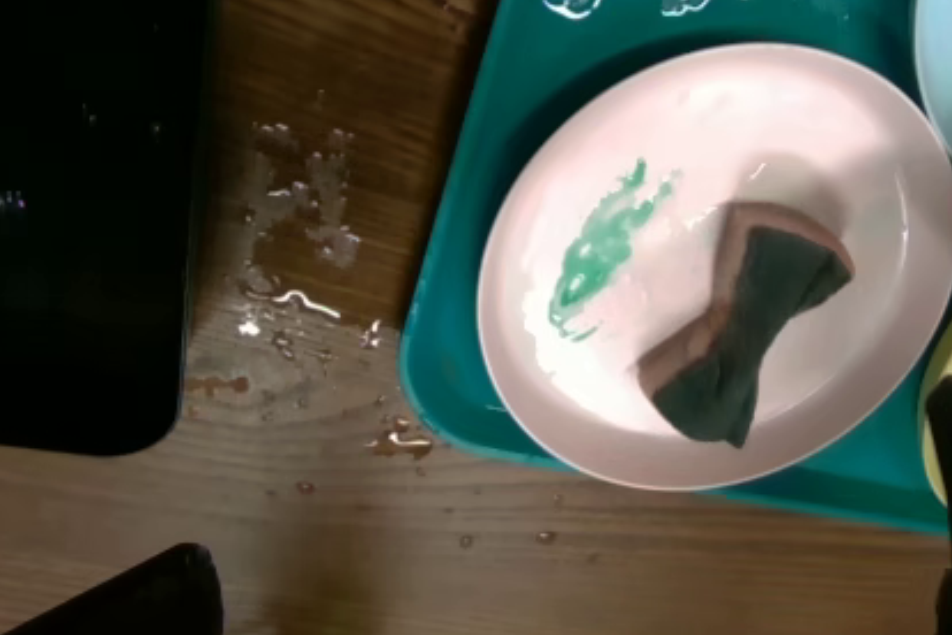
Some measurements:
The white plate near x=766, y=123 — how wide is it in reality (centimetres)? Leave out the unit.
18.5
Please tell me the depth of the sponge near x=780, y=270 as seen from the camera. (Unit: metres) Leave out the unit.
0.270
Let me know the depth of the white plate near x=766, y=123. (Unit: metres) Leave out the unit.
0.267
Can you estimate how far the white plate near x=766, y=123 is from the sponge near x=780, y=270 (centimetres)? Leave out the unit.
5.3
